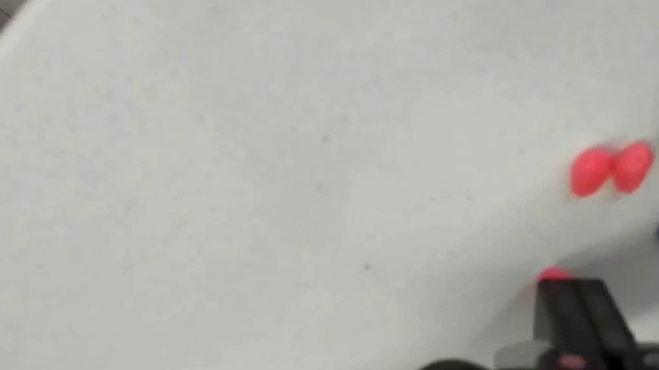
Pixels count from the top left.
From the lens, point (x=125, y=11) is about 135 millimetres away.
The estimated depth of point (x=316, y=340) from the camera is 175 millimetres.
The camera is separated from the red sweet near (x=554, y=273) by 165 millimetres.
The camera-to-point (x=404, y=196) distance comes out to 154 millimetres.
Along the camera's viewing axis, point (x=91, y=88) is 142 millimetres out.
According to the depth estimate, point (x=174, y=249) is 161 millimetres from the camera.
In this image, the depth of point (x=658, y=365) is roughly 118 millimetres.
